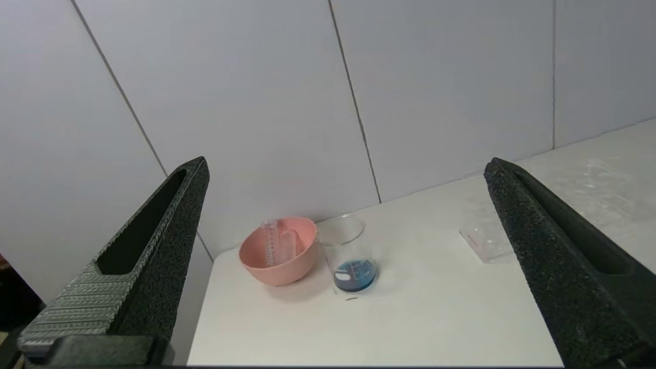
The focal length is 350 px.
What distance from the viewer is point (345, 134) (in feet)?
2.292

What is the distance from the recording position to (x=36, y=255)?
2.428ft

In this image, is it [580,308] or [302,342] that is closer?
[580,308]

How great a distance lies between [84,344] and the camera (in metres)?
0.060

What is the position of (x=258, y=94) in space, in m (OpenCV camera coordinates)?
(-0.127, -0.165, 0.640)

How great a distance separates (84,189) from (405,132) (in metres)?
0.649

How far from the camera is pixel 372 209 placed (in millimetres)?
738

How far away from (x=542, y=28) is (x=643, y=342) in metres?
0.739

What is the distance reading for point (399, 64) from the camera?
2.115ft

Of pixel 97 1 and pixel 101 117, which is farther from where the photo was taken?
pixel 101 117

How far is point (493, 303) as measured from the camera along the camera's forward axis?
479 mm

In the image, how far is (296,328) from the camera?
0.535m

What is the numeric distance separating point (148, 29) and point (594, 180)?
80.1 centimetres

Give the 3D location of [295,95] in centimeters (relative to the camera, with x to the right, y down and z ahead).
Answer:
(-6.0, -16.6, 64.8)

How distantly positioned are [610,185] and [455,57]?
1.110ft

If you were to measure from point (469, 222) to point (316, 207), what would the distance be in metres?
0.313

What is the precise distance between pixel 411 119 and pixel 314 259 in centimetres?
33.0

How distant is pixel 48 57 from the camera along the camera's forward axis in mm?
568

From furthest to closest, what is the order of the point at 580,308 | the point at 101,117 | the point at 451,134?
the point at 451,134 → the point at 101,117 → the point at 580,308

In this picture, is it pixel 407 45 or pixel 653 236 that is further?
pixel 407 45

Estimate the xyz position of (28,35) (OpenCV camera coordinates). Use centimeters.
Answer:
(-48.8, -24.3, 55.0)

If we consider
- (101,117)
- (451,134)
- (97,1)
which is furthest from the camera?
(451,134)

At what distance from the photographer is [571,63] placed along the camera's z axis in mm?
681
